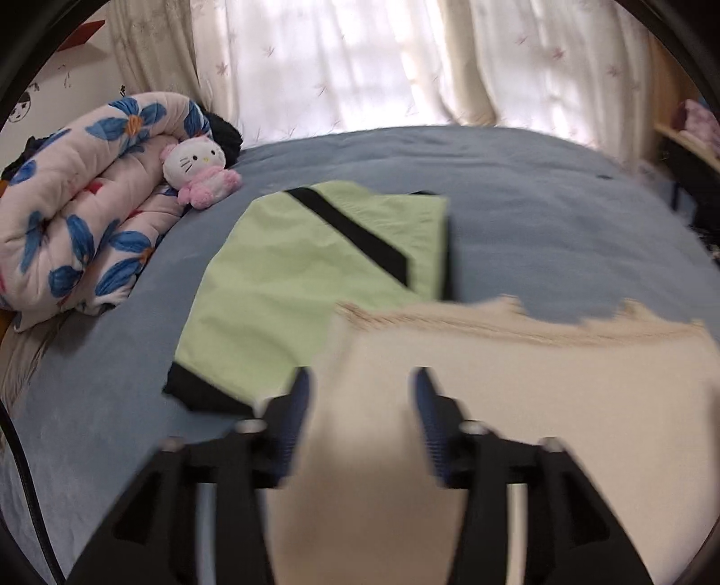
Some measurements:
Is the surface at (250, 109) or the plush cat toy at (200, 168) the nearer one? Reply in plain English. The plush cat toy at (200, 168) is closer.
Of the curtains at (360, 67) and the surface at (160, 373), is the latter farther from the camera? No.
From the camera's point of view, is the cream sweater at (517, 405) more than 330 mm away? No.
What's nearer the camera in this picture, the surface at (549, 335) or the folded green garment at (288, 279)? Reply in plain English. The surface at (549, 335) is closer to the camera.
